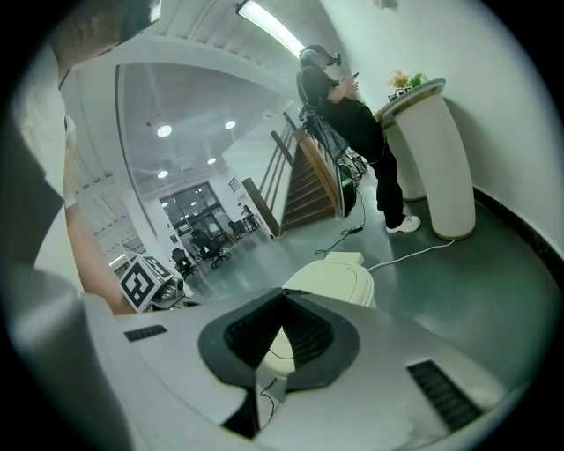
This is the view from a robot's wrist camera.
Operator: What's the as-the-crow-flies distance from the spot at (349, 224) to the bin at (339, 280)? I need it in cm.
Robot: 138 cm
Operator: Which one is closer up, the spot at (165, 162) or the bin at (339, 280)?
Robot: the bin at (339, 280)
Operator: The spot at (263, 158) vs the spot at (349, 224): is the first one nearer the camera? (Y/N)
Robot: N
Operator: Is the spot at (394, 304) nearer the camera than the spot at (298, 345) is? (Y/N)
Robot: N
Operator: How distant is the spot at (394, 304) from the spot at (165, 162)? I need it in cm.
Robot: 710 cm
